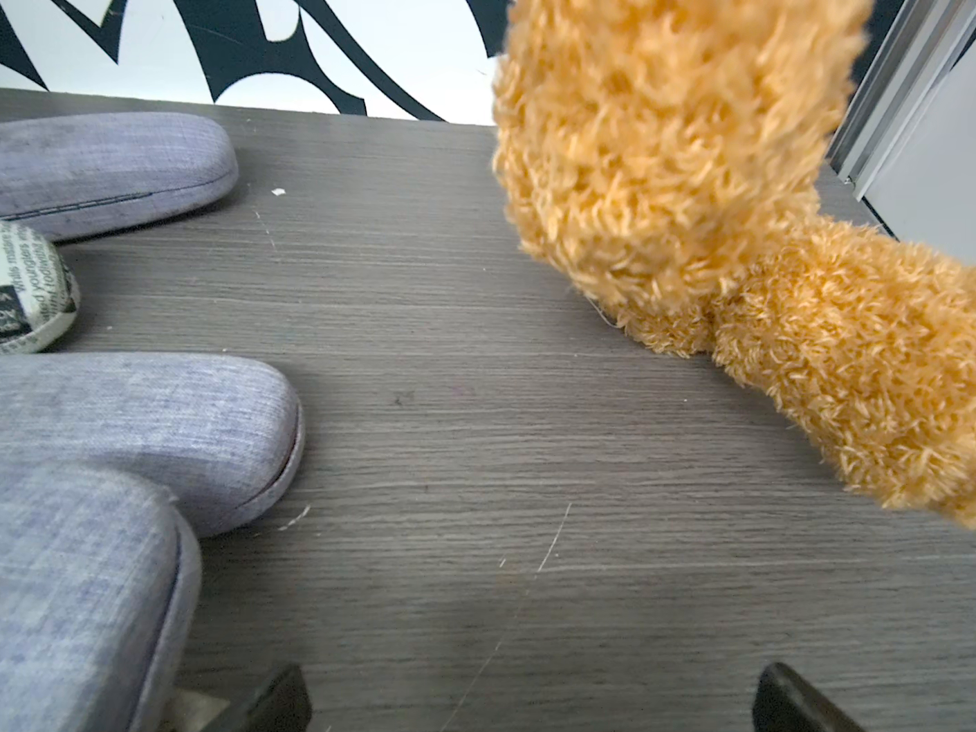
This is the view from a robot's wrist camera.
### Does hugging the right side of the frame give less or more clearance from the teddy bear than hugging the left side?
less

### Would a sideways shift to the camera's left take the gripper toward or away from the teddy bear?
away from

